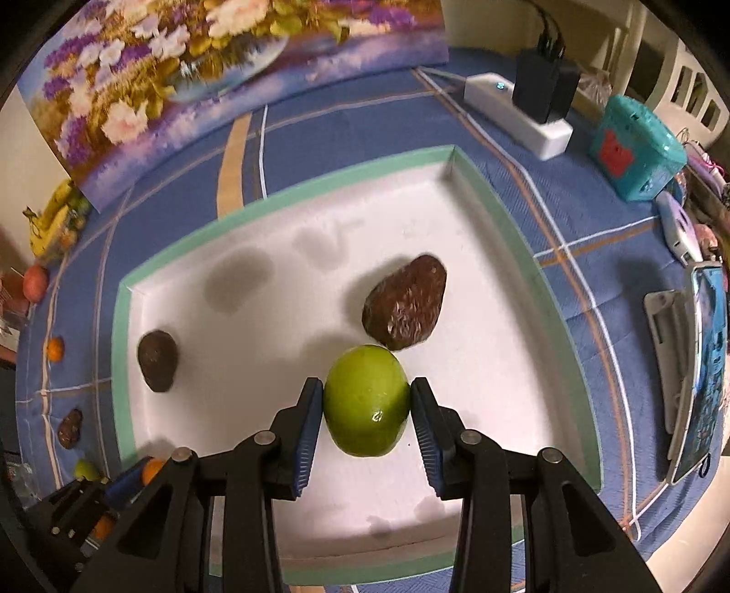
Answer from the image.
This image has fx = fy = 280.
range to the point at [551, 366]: 12.7 centimetres
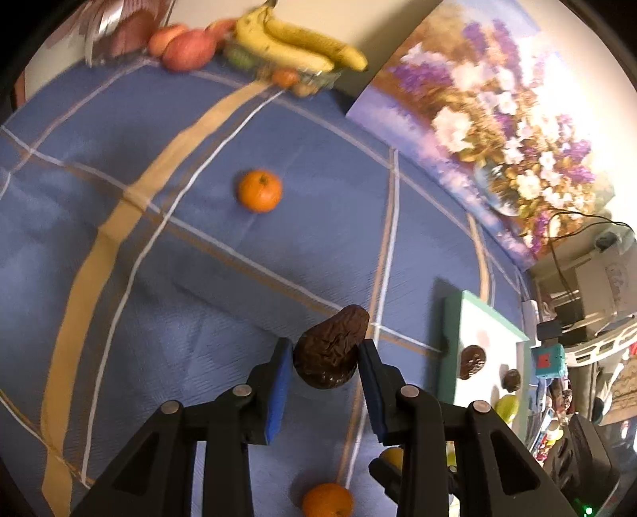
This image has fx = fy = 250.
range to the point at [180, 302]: 14.3 centimetres
